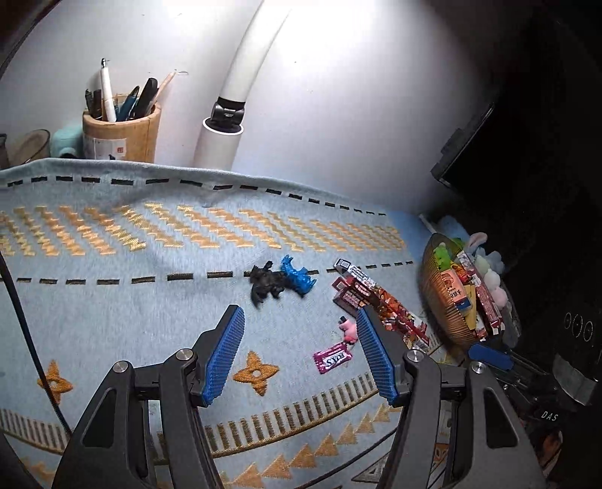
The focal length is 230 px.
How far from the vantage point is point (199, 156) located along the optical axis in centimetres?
21.6

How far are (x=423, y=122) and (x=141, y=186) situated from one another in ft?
1.546

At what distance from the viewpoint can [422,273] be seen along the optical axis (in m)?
0.349

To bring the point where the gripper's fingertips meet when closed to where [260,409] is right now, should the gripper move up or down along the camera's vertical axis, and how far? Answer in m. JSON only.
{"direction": "down", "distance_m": 0.104}

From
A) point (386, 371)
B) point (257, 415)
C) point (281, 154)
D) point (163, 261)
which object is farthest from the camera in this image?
point (281, 154)

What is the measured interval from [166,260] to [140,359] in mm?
98

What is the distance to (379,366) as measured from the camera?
0.080m

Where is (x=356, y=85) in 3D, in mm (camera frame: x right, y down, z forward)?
(84, -239, 264)

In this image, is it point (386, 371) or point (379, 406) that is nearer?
point (386, 371)

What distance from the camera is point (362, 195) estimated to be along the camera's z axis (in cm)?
45.9

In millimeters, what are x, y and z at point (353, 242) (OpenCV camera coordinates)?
(92, -14, 374)

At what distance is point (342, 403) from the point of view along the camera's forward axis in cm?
19.8

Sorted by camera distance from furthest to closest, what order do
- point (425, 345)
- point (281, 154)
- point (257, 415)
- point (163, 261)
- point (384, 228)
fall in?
point (384, 228), point (281, 154), point (425, 345), point (163, 261), point (257, 415)

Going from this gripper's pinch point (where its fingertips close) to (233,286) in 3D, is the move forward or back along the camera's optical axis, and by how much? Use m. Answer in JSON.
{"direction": "forward", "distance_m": 0.094}

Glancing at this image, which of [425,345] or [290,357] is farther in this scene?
[425,345]

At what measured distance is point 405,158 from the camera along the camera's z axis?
0.416 m

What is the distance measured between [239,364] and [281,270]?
0.384 ft

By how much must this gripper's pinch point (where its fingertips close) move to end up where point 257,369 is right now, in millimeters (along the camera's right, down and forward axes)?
(-37, 74, 59)

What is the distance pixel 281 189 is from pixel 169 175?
0.156 metres

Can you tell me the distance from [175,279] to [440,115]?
52.1 cm

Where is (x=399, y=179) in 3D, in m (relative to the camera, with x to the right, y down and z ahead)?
(0.225, -0.158, 0.462)

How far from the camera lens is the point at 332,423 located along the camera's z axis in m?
0.180

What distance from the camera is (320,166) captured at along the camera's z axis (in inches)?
14.54

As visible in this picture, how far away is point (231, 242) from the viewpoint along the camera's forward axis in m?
0.245

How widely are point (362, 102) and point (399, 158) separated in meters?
0.168

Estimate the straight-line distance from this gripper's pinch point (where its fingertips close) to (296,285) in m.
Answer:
0.125
